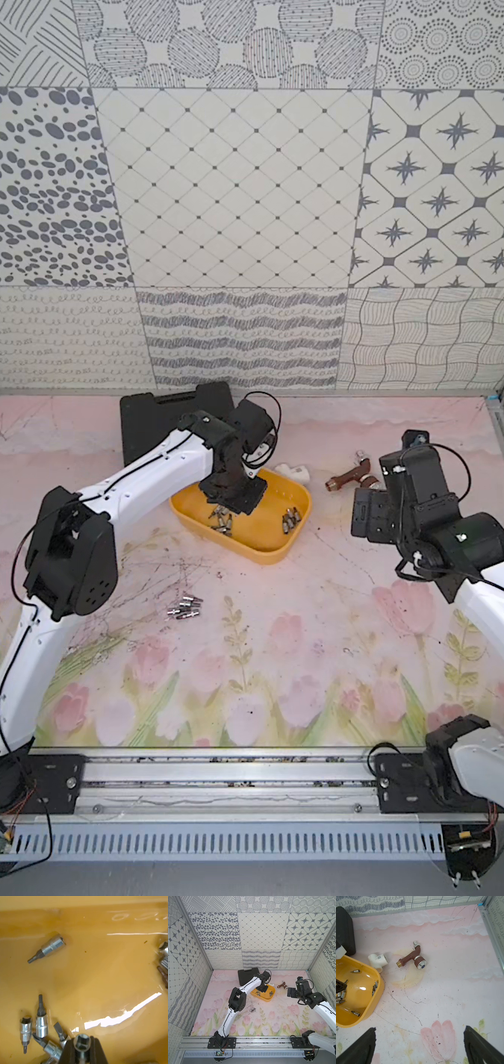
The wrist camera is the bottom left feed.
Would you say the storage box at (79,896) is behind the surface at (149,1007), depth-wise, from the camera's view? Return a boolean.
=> false
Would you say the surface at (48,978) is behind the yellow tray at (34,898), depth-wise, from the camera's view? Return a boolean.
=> true
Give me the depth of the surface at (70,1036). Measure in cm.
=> Its depth is about 14.3 centimetres.
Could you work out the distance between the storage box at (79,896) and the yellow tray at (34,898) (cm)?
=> Estimated: 1.7 centimetres.
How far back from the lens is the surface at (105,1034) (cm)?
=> The depth is 14.3 centimetres.
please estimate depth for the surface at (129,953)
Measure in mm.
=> It's 121 millimetres away.
